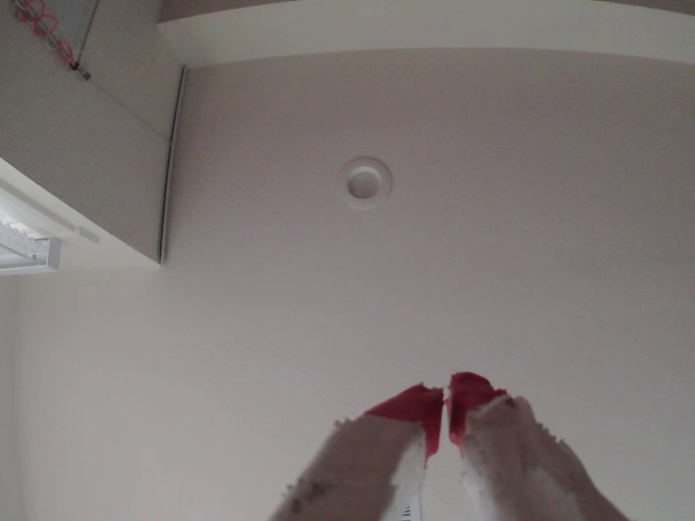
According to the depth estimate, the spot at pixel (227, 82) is 0.506 meters from the camera.
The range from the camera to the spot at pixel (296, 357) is 0.446 meters.
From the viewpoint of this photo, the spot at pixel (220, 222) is 0.478 meters away.
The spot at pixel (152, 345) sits 0.468 meters from the camera.
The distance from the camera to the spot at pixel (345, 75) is 0.489 meters.
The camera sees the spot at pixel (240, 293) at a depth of 0.463 meters.
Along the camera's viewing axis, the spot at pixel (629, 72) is 0.451 meters out.
